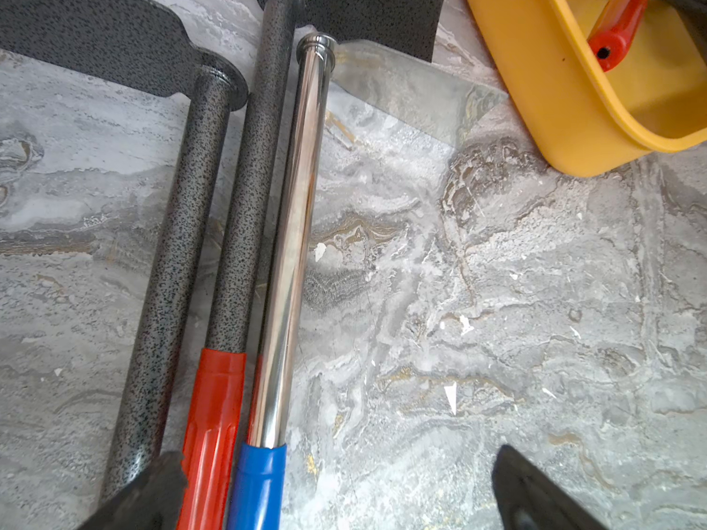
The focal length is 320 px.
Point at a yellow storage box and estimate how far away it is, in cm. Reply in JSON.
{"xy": [600, 118], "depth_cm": 21.0}
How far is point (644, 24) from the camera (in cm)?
33.9
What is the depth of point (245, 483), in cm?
15.8
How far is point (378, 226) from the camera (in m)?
0.226
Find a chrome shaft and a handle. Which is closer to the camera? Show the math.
Chrome shaft: pixel (318, 45), depth ≈ 21.0 cm
Handle: pixel (256, 507), depth ≈ 15.6 cm
Depths: 15.6 < 21.0
Closer: handle
